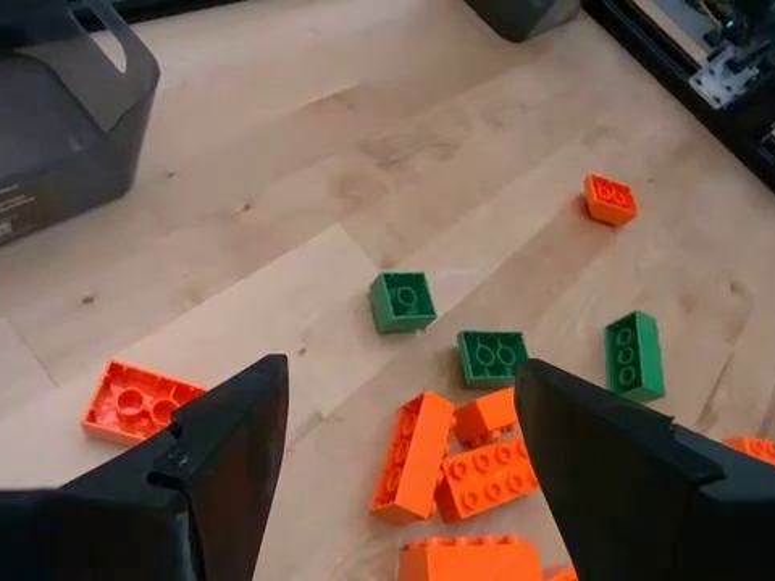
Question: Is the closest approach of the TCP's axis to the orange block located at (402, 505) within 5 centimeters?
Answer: No

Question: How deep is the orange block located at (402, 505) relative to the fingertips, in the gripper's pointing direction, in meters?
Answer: It's 0.110 meters.

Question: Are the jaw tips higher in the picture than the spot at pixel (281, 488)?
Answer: Yes.

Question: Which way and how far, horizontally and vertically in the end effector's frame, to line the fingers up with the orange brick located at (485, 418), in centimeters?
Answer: Go 6.4 centimeters to the right and 11.0 centimeters down.

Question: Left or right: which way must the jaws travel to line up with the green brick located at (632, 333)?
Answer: Pretty sure it's right.

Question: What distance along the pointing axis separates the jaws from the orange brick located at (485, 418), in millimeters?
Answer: The orange brick located at (485, 418): 157 millimeters.

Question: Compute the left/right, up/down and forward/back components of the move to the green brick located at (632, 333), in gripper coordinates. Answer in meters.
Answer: In the end effector's own frame, reaching the green brick located at (632, 333) takes a move of 0.194 meters to the right, 0.100 meters down and 0.252 meters forward.

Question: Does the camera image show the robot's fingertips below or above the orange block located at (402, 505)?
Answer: In the camera image, the robot's fingertips are above the orange block located at (402, 505).

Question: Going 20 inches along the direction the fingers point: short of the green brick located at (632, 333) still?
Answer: No

